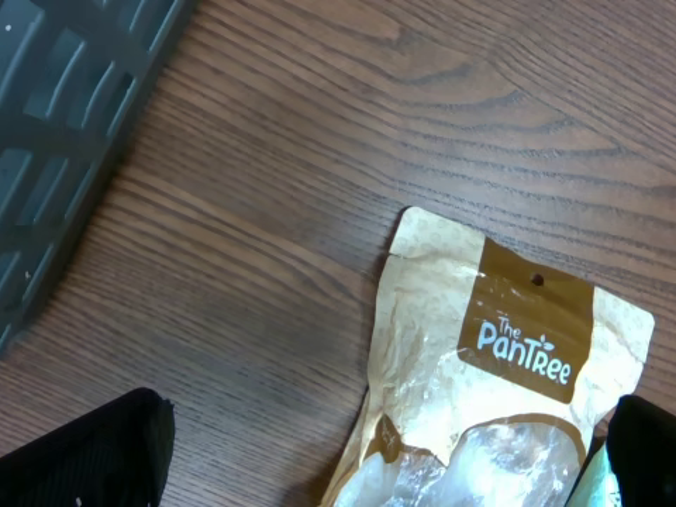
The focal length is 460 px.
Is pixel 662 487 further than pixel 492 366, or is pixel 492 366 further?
pixel 492 366

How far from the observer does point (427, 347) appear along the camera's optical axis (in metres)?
0.206

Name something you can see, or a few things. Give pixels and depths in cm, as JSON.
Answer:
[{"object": "pouch", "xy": [497, 351], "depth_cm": 20.7}]

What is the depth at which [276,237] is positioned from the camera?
235 mm

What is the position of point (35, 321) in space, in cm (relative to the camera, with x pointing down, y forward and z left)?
(3.4, 24.0, 14.8)

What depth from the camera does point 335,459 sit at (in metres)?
0.244

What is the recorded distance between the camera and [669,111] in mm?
228

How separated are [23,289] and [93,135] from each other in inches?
2.96

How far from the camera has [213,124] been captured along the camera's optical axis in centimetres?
23.1

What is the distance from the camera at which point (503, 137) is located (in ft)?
0.755

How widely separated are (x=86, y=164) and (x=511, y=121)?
19.8 cm

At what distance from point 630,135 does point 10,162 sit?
0.885ft

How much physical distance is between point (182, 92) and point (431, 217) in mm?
136

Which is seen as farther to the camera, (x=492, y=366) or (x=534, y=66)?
(x=534, y=66)

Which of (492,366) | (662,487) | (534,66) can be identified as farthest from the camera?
(534,66)

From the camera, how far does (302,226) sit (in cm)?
23.5

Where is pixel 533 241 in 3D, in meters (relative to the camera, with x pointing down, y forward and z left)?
(-0.006, 0.234, -0.104)

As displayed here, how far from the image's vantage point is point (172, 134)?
0.760 feet
